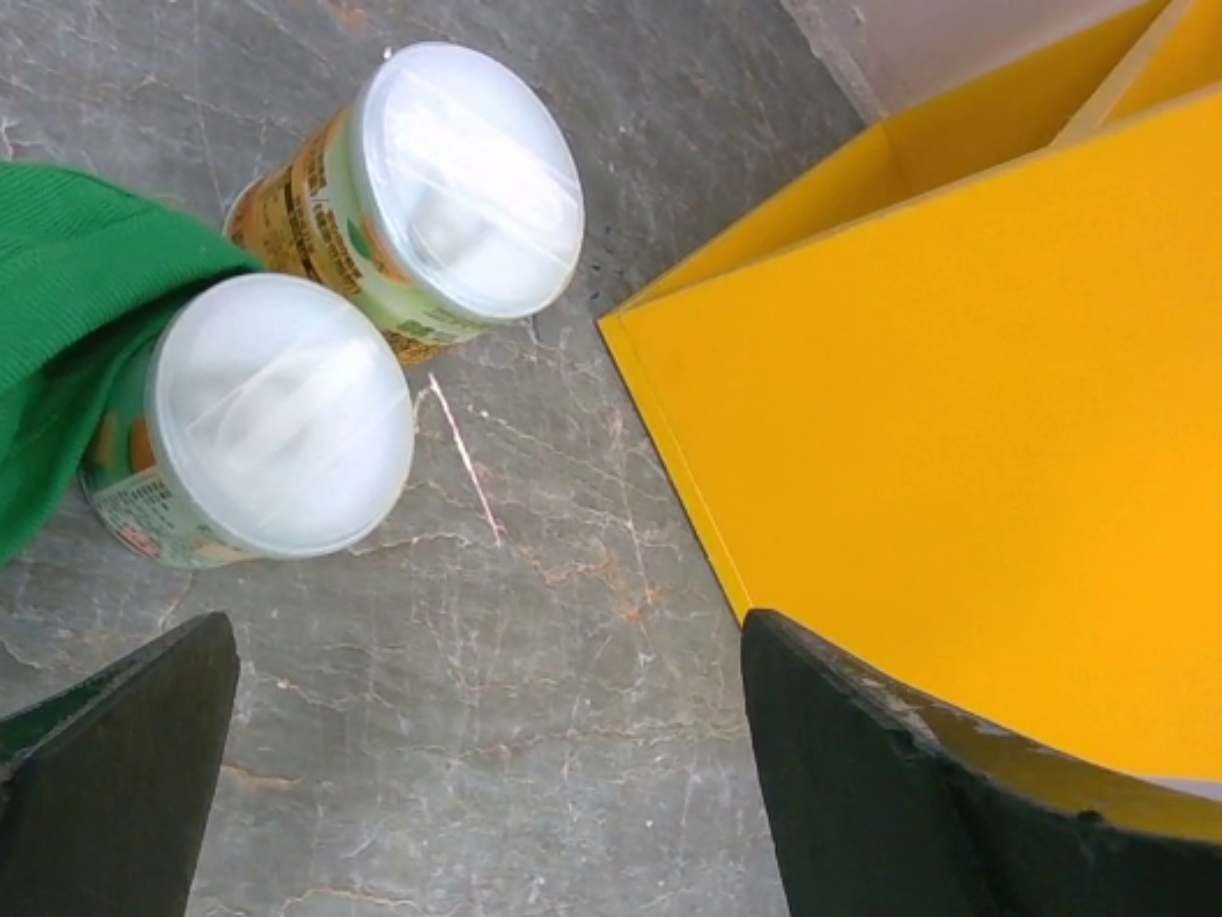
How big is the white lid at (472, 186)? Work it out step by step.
True span ≈ 7.3 cm
Edges: (412, 48), (528, 313)
Span in the image = √((528 − 412)² + (313 − 48)²) = 289 px
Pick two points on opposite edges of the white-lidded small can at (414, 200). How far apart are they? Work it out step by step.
True span ≈ 6.9 cm
Edges: (337, 116), (522, 317)
Span in the image = √((522 − 337)² + (317 − 116)²) = 273 px
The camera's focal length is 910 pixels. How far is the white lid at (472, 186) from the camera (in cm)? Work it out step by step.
Distance from the camera = focal length × true span ÷ span in the image = 910 × 7.3 ÷ 289 = 23.0 cm
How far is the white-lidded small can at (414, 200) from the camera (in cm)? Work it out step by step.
Distance from the camera = focal length × true span ÷ span in the image = 910 × 6.9 ÷ 273 = 23.0 cm
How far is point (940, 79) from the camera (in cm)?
56.4
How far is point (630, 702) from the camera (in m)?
0.378
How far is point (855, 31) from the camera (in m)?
0.552
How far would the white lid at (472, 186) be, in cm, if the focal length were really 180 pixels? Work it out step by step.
Distance from the camera = focal length × true span ÷ span in the image = 180 × 7.3 ÷ 289 = 4.5 cm
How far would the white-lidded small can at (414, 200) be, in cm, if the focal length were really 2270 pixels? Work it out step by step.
Distance from the camera = focal length × true span ÷ span in the image = 2270 × 6.9 ÷ 273 = 57.4 cm
